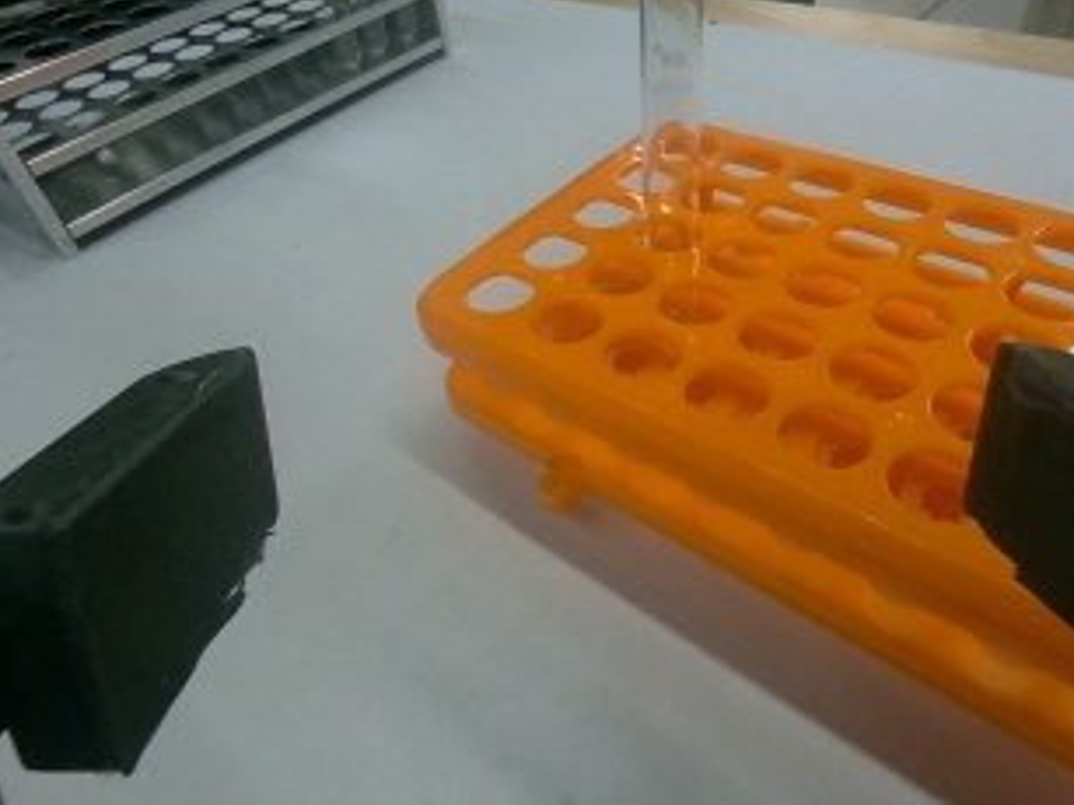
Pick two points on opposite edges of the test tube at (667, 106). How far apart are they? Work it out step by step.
Actual size ≈ 1.4 cm
Opposite edges: (641, 106), (697, 106)
Size in pixels = 697 - 641 = 56 px
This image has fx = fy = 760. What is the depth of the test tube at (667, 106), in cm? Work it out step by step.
Depth = focal length · actual size / size in pixels = 760 · 1.4 / 56 = 19.0 cm
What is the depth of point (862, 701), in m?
0.16
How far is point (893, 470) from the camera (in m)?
0.14
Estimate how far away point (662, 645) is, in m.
0.18
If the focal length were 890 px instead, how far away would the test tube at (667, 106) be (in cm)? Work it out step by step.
Depth = focal length · actual size / size in pixels = 890 · 1.4 / 56 = 22.2 cm
